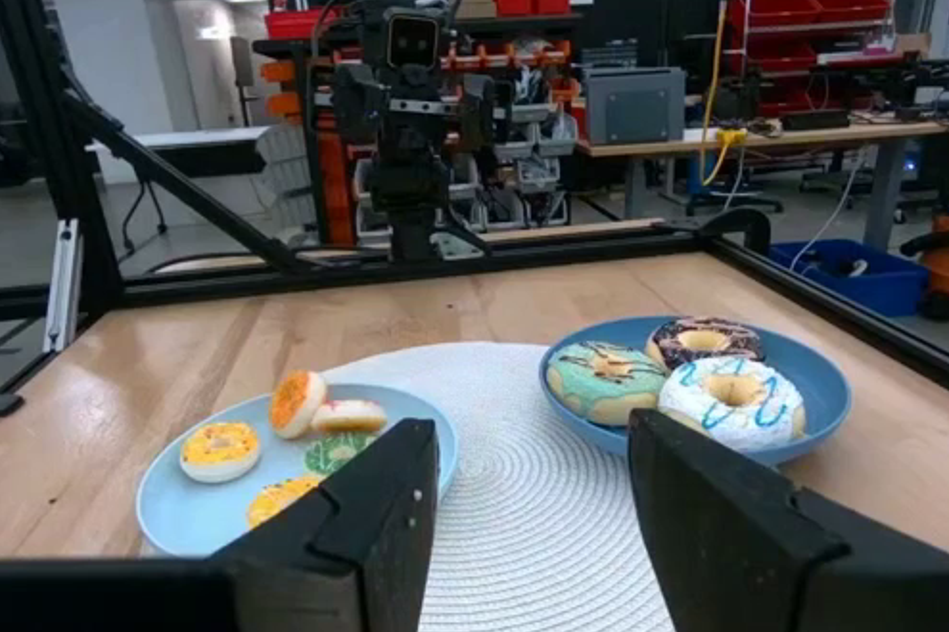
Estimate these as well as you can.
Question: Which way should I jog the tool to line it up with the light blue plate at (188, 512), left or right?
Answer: left

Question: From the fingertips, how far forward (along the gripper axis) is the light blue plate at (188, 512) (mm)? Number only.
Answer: 196

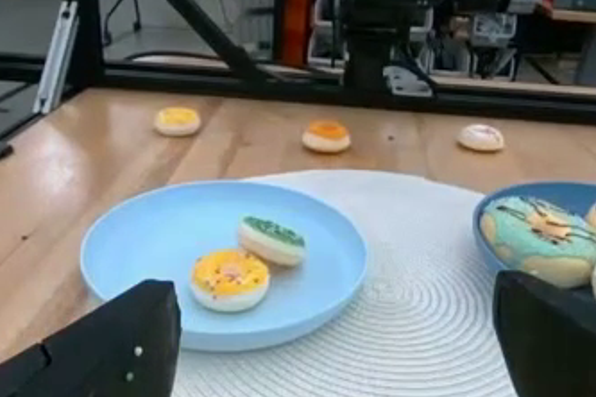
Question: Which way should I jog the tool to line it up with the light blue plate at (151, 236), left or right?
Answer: left

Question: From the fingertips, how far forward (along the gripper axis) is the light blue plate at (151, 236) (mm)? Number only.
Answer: 276

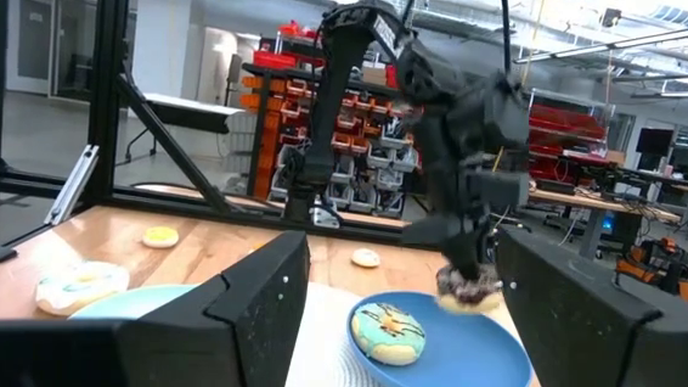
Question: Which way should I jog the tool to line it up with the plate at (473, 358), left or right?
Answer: right

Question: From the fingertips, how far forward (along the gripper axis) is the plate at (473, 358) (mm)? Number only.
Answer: 235

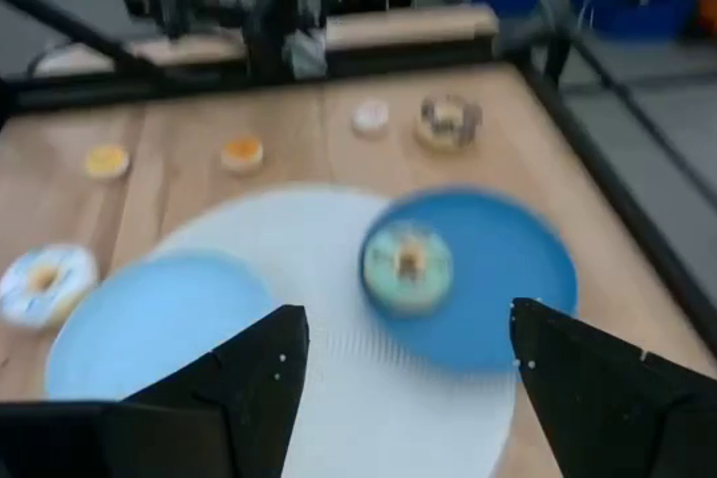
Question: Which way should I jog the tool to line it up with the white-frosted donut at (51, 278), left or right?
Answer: left

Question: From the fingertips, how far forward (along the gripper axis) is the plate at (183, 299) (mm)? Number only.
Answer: 259

